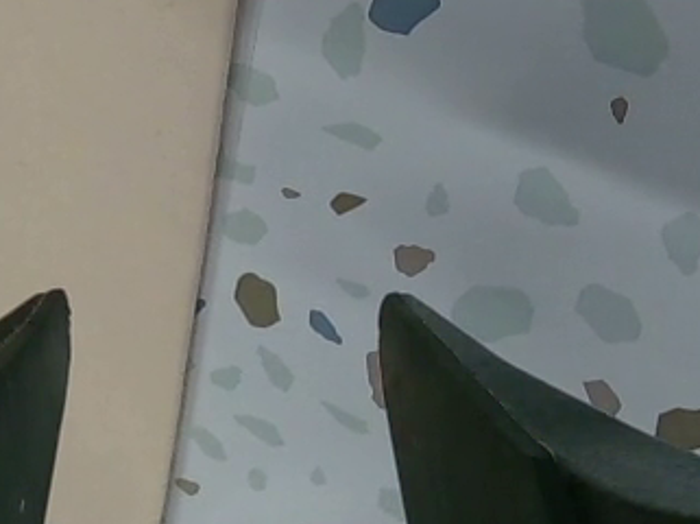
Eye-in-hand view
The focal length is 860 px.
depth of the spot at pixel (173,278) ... 244 mm
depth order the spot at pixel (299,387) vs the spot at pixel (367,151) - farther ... the spot at pixel (299,387)
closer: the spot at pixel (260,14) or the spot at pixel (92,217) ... the spot at pixel (260,14)
